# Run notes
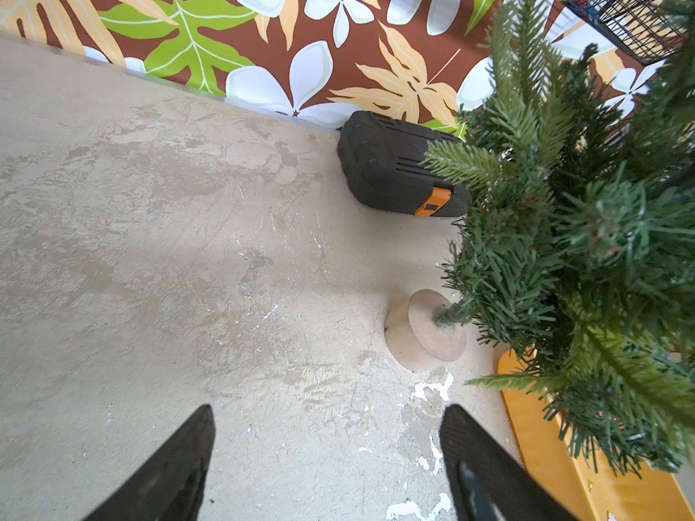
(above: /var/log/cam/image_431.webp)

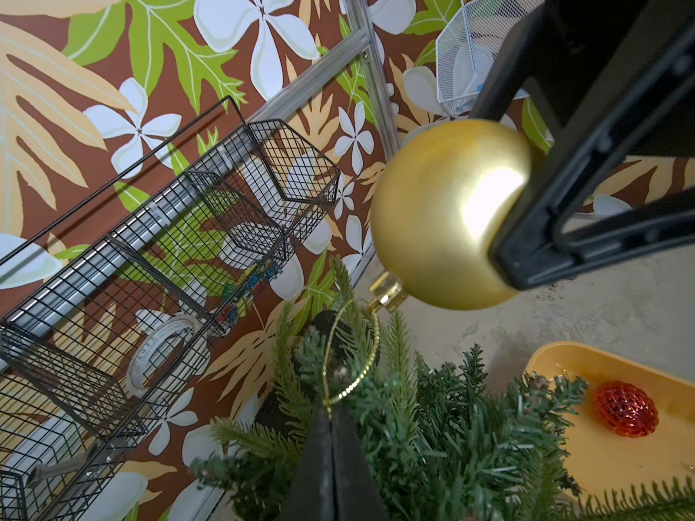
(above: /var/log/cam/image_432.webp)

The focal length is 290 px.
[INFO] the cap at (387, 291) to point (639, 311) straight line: 546 millimeters
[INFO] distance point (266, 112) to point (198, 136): 108 millimeters
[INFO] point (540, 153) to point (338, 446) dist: 89 millimeters
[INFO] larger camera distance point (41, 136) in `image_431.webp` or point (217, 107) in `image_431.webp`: point (217, 107) in `image_431.webp`
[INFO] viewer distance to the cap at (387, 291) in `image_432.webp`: 97 millimeters
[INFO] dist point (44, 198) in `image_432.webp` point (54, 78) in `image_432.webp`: 112 millimeters
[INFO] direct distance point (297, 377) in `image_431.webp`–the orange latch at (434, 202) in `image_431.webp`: 315 millimeters
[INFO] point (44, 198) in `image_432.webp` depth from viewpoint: 280 millimeters
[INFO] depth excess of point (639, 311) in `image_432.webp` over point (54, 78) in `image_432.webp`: 181 millimeters
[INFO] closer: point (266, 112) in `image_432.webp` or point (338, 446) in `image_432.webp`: point (338, 446) in `image_432.webp`
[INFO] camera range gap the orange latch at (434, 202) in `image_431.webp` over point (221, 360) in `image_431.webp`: 201 millimeters
